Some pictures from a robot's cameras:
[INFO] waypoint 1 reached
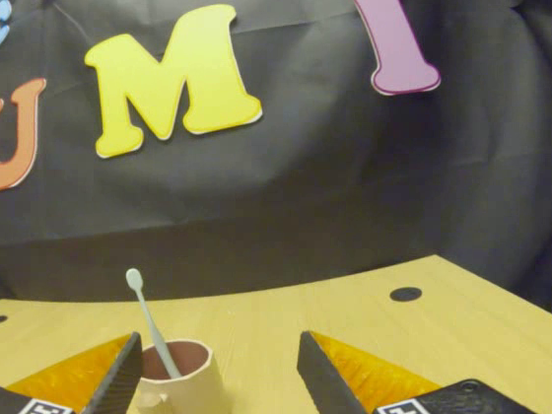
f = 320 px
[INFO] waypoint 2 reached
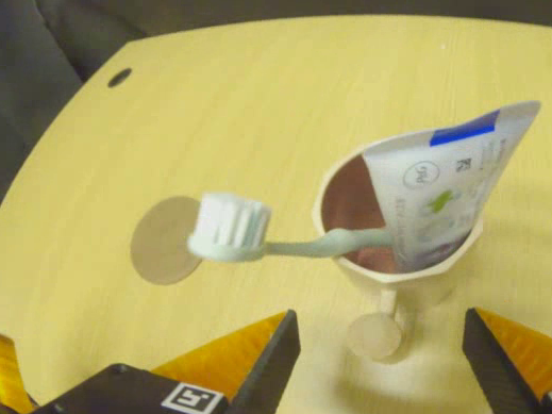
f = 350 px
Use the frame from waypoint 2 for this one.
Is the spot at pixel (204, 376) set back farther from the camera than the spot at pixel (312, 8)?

no

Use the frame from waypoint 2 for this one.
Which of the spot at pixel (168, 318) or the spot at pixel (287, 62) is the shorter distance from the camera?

spot at pixel (168, 318)

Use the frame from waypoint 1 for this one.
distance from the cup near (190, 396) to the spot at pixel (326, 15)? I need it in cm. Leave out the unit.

70.9

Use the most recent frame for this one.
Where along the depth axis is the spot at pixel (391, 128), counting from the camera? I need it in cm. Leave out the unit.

29.1

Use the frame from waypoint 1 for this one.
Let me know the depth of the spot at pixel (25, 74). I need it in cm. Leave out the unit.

57.6

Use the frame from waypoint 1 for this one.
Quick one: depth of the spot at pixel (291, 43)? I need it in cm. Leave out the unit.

54.5

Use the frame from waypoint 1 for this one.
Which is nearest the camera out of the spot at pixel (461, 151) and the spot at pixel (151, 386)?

spot at pixel (151, 386)

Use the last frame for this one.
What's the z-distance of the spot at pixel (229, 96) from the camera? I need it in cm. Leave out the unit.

40.7

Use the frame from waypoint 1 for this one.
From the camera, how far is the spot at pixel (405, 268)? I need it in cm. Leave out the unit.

59.5

